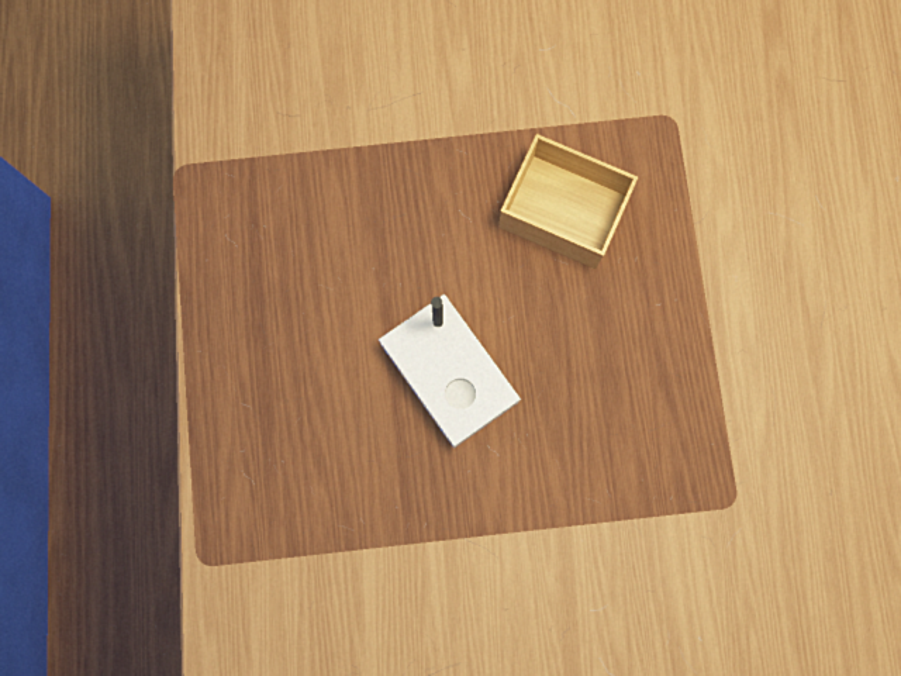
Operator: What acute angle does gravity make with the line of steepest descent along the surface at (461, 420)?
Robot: 90 degrees
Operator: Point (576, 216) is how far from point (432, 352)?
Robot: 133 millimetres
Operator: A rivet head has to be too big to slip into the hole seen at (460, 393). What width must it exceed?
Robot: 19 millimetres
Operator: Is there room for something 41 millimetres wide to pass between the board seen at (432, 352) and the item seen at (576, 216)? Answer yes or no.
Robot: Yes
